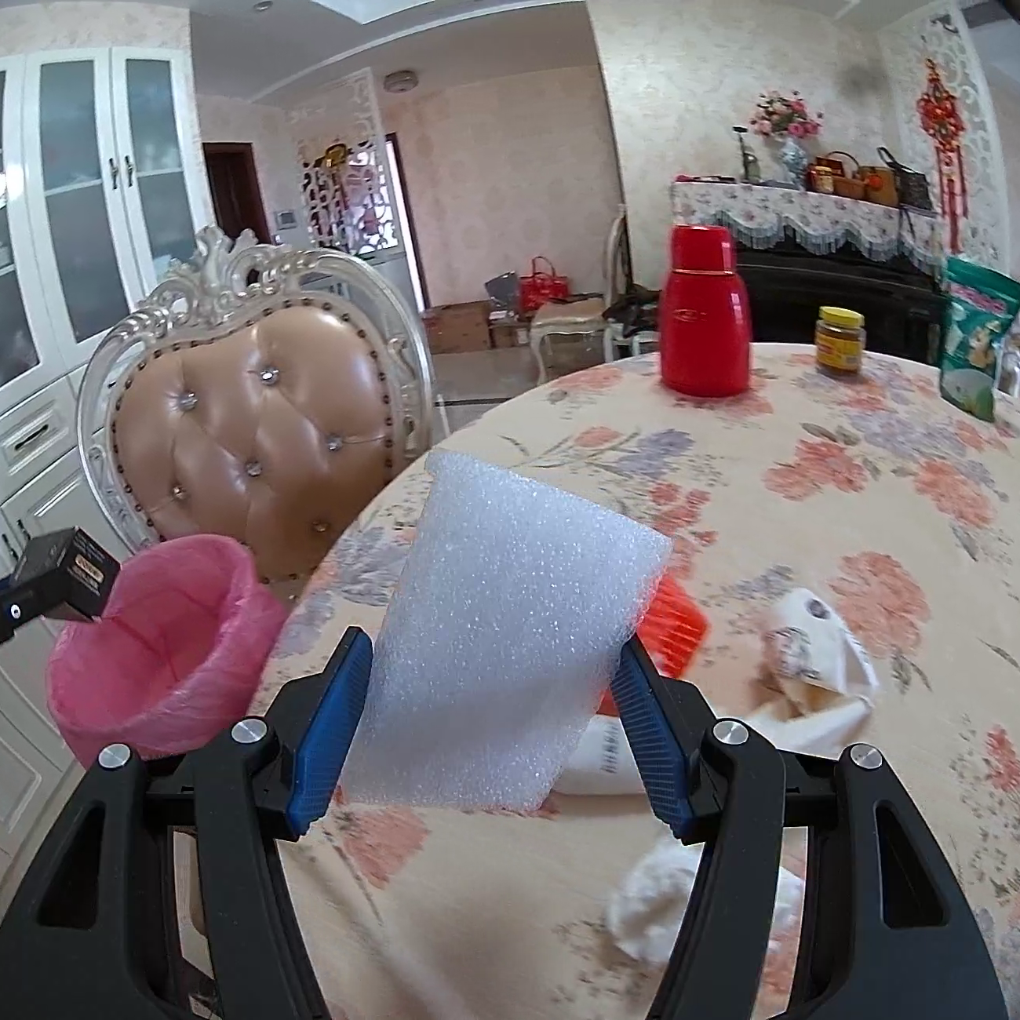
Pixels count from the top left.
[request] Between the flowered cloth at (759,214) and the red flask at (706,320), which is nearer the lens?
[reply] the red flask
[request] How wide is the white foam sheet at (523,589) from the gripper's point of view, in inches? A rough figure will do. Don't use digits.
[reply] two inches
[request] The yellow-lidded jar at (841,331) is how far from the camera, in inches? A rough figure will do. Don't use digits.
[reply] twenty-three inches
